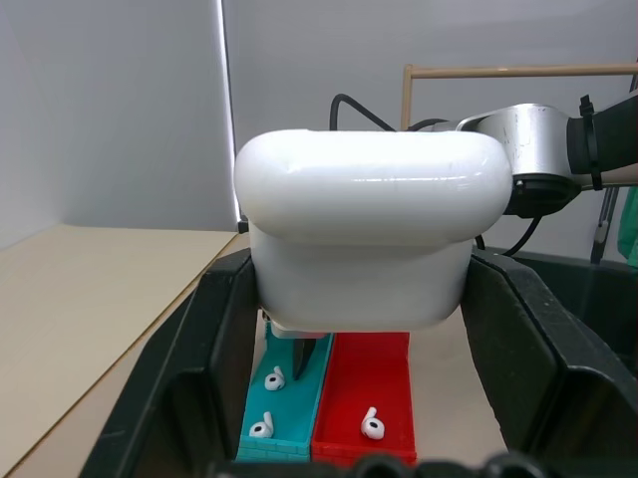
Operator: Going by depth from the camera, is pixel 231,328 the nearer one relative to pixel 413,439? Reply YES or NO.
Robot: YES
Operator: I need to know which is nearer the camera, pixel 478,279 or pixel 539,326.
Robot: pixel 539,326
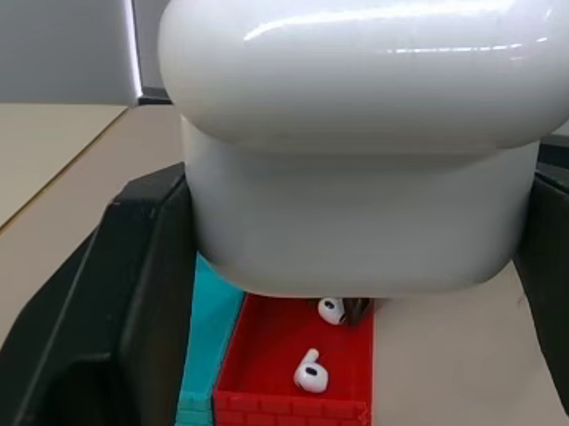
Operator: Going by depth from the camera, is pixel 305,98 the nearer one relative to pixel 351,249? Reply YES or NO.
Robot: YES
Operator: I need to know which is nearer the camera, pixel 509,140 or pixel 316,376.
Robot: pixel 509,140
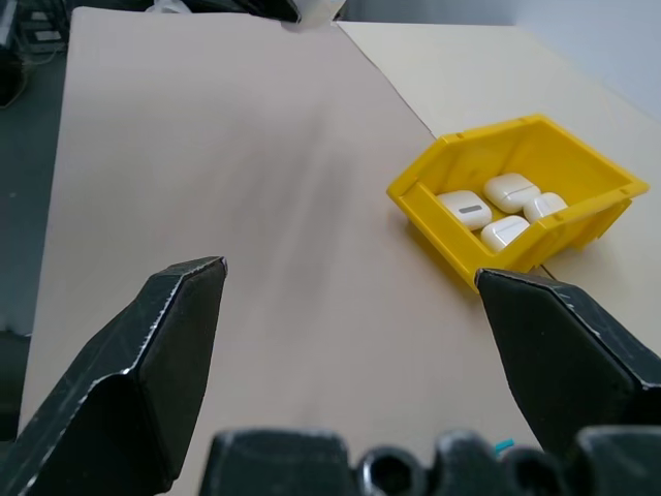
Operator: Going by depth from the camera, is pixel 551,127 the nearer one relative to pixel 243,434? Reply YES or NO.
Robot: NO
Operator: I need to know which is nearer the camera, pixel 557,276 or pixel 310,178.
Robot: pixel 557,276
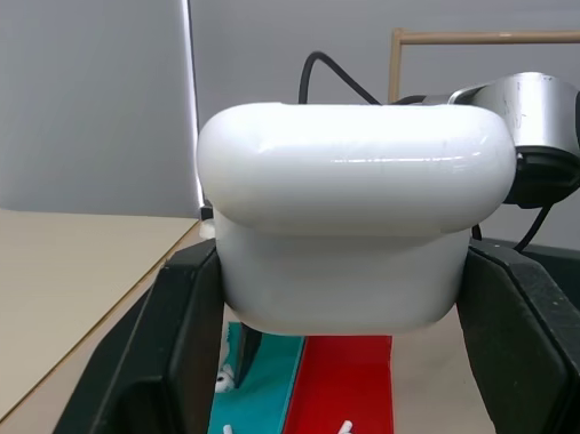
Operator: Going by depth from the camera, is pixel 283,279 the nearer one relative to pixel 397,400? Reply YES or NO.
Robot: YES
